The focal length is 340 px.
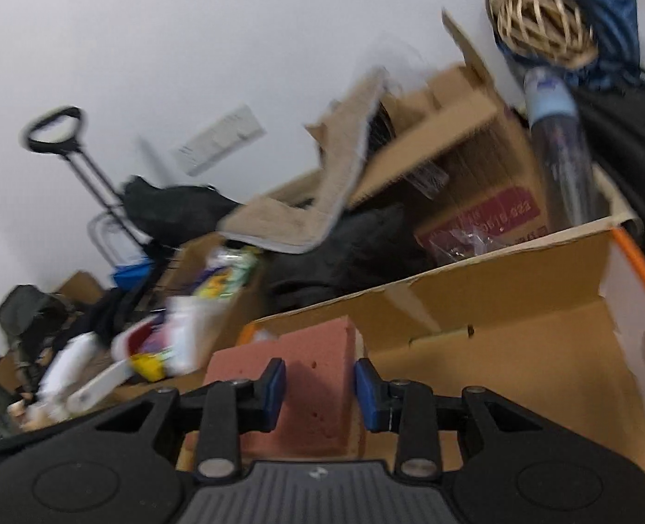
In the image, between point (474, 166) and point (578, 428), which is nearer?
point (578, 428)

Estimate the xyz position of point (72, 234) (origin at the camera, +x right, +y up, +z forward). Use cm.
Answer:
(-92.2, 11.9, 103.1)

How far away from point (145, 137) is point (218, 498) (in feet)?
3.136

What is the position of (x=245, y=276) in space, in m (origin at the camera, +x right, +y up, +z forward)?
(-0.097, -0.018, 0.429)

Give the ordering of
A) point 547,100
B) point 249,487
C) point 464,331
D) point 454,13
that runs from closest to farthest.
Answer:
point 249,487, point 464,331, point 547,100, point 454,13

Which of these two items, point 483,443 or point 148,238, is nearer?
point 483,443

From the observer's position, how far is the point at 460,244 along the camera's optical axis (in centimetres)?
35.3

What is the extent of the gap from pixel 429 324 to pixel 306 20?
648 mm

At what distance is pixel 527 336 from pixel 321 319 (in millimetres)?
171

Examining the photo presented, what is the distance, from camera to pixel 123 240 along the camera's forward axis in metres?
1.023

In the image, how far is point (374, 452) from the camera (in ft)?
0.703

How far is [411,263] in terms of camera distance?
30.9cm

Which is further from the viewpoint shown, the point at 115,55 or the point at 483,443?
the point at 115,55

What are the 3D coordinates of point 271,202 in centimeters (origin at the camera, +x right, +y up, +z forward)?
(-7.2, 8.4, 48.2)

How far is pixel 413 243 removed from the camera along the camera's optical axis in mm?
302

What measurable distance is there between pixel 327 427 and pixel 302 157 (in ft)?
2.420

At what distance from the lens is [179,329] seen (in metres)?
0.319

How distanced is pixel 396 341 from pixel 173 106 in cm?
77.3

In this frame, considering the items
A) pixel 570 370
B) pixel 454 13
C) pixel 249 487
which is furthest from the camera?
pixel 454 13

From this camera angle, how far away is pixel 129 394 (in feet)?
1.198

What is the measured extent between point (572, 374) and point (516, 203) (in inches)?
8.66

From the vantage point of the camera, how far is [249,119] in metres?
0.746

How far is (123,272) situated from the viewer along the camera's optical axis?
95.5 cm
